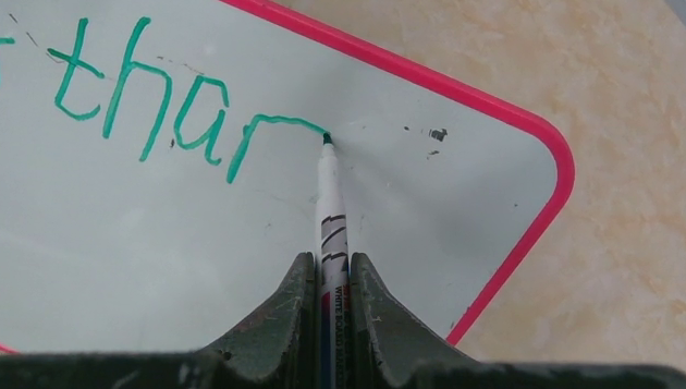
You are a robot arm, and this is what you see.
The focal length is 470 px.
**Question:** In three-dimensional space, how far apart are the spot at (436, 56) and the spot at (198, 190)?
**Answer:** Around 279 millimetres.

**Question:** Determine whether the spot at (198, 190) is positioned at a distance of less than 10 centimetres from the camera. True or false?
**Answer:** false

